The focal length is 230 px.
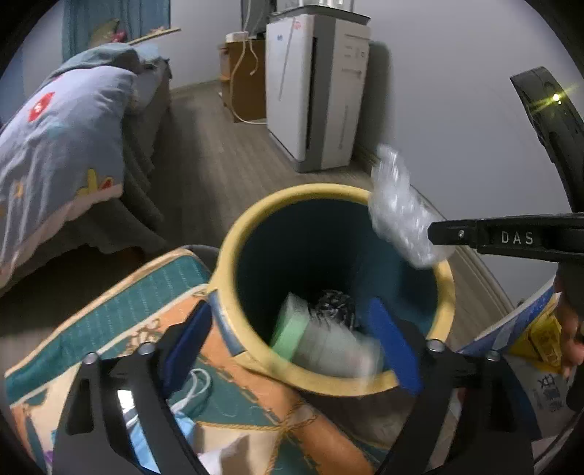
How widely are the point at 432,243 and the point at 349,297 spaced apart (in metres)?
0.242

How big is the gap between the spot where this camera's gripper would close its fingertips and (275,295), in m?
0.245

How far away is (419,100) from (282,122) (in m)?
0.503

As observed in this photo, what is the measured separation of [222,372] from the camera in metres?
0.171

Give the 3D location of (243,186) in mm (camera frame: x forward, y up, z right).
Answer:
(730, 184, -164)

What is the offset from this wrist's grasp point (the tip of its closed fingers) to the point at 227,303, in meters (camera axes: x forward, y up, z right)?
(0.054, -0.019, -0.056)

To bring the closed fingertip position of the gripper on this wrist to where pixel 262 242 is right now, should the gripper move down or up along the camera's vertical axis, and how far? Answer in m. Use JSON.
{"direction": "up", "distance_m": 0.033}

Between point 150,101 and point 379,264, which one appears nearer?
point 379,264

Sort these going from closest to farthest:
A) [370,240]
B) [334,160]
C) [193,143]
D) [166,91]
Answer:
[370,240], [334,160], [193,143], [166,91]

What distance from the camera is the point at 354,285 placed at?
393 millimetres

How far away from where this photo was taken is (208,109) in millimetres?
1362

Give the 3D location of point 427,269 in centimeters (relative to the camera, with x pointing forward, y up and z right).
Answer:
(24.1, -3.4, 16.8)

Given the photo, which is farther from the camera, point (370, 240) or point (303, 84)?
point (303, 84)

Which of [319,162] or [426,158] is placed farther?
[319,162]

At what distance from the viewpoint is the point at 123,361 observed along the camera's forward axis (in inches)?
2.31

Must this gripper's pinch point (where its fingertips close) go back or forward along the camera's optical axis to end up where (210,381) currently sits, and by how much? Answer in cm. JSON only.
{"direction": "forward", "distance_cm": 3.3}

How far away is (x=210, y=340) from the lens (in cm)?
18.9

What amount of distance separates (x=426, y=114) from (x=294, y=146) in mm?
458

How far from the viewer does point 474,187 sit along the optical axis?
1.410 ft

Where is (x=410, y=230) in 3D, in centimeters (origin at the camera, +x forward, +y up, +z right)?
(17.6, 1.0, 10.3)

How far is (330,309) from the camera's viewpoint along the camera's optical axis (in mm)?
358

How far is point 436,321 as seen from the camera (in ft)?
0.598

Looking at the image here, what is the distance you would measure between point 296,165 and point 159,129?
105.4cm

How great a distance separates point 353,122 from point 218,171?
53.0 centimetres

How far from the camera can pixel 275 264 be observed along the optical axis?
33.5cm

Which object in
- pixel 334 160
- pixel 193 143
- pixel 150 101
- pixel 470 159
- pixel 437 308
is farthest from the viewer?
pixel 193 143

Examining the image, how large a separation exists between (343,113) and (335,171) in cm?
22.9
